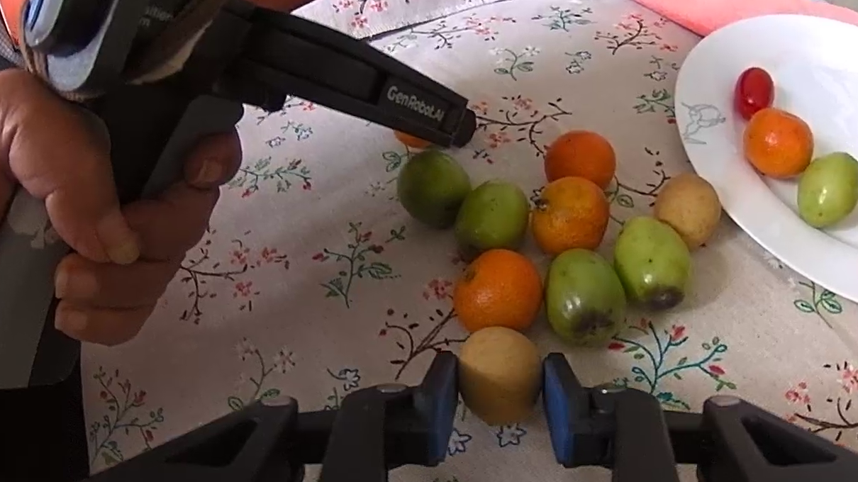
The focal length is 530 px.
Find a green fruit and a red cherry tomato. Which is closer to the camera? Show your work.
Green fruit: pixel (584, 296), depth ≈ 16.7 cm
Red cherry tomato: pixel (754, 91), depth ≈ 22.5 cm
Compare the depths: 16.7 < 22.5
Closer to the camera: green fruit
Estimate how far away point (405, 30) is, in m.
0.348
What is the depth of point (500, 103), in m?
0.270
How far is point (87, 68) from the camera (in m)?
0.079
